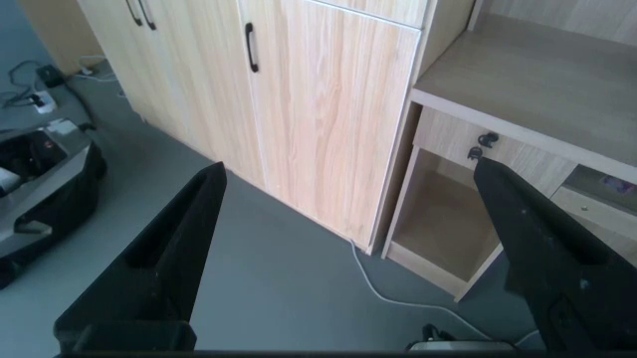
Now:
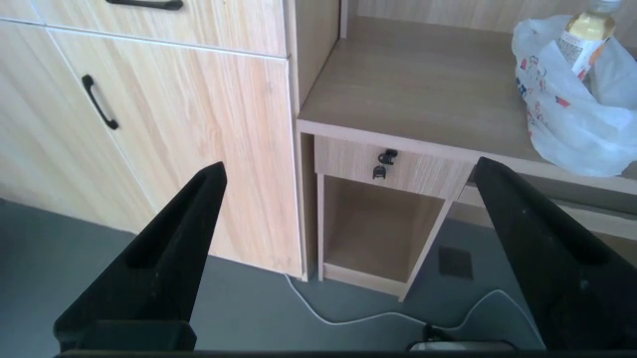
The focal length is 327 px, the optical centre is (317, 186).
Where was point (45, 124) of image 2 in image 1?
[202, 60]
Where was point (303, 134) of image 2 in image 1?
[413, 104]
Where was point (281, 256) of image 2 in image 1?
[355, 221]
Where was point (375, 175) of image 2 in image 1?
[470, 156]
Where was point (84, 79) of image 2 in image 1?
[246, 25]
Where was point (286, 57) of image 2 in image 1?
[420, 28]
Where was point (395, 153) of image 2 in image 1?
[496, 137]
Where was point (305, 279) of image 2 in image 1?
[368, 253]
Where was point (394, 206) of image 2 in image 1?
[474, 210]
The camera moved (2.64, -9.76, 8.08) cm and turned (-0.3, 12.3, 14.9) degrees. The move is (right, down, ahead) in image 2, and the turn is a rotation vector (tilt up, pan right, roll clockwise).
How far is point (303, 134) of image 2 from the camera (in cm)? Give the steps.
Match in image 1: (413, 104)
Lens distortion: small
Corrected for the turn = (413, 104) rotated by (0.3, -12.3, -14.9) degrees = (318, 92)
Parallax in y = 92 − 134 = -42 px
Pixels from centre = 92 − 186 = -94 px
Depth = (focal length × move down − pixels from centre × move ahead) ÷ parallax = (327 × (-9.76) − (-94) × 8.08) ÷ (-42) = (-3191.52 − (-759.52)) ÷ (-42) = -2432 ÷ (-42) = 57.9 cm
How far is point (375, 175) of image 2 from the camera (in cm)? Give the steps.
Match in image 1: (470, 156)
Lens distortion: small
Corrected for the turn = (470, 156) rotated by (0.3, -12.3, -14.9) degrees = (380, 129)
Parallax in y = 129 − 175 = -46 px
Pixels from centre = 129 − 186 = -57 px
Depth = (focal length × move down − pixels from centre × move ahead) ÷ parallax = (327 × (-9.76) − (-57) × 8.08) ÷ (-46) = (-3191.52 − (-460.56)) ÷ (-46) = -2730.96 ÷ (-46) = 59.4 cm
